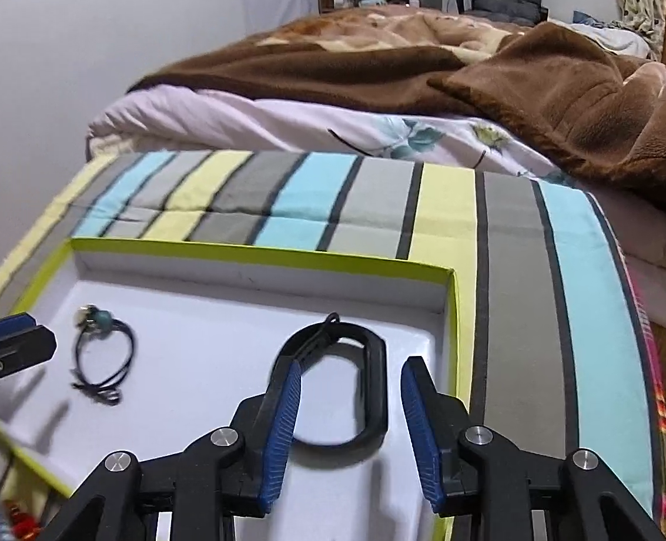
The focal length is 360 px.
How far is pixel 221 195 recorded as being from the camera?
283mm

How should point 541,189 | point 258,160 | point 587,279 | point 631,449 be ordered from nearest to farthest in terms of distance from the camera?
1. point 631,449
2. point 587,279
3. point 541,189
4. point 258,160

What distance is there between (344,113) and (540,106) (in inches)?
11.09

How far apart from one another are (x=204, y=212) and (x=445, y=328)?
203 mm

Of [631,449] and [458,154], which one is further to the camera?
[458,154]

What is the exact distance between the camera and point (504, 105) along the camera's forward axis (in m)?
0.412

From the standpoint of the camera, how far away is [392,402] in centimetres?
16.2

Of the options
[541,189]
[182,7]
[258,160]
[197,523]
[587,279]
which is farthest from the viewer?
[182,7]

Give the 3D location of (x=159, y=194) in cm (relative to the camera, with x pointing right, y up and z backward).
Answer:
(-16.0, 7.0, -30.1)

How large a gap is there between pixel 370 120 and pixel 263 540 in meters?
0.445

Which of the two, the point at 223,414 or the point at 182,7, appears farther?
the point at 182,7

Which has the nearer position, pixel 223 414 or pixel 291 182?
pixel 223 414

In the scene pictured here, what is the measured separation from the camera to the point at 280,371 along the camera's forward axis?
4.21 inches

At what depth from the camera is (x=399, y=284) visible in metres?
0.185

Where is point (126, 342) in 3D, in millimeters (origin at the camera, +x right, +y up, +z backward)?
(-129, -44, -196)

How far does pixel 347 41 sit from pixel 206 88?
344 mm

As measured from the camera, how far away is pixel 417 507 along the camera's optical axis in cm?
12.6

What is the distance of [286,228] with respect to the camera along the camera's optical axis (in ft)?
0.832

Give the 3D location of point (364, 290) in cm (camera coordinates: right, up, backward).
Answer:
(1.7, -1.1, -19.3)

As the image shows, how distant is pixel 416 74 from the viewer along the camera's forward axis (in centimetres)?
57.0

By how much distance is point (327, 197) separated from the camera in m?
0.269

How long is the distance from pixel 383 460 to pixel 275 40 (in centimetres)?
87.2

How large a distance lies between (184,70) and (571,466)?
0.792 metres
